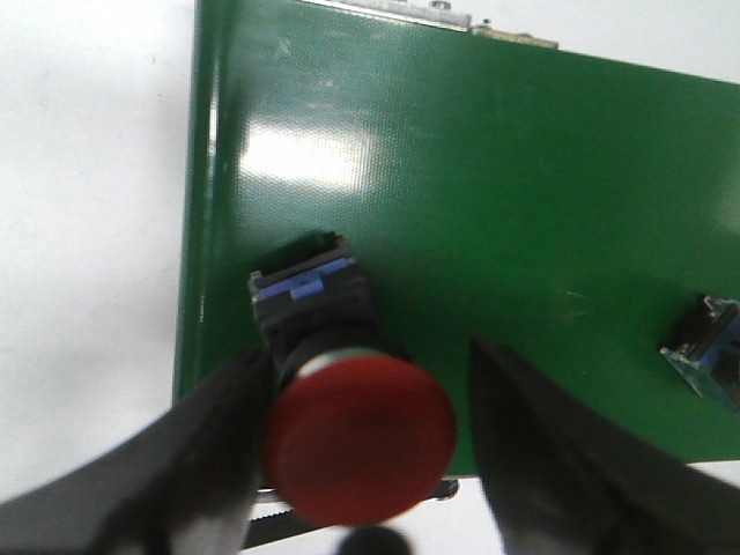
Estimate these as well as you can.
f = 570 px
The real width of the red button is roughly 4 cm.
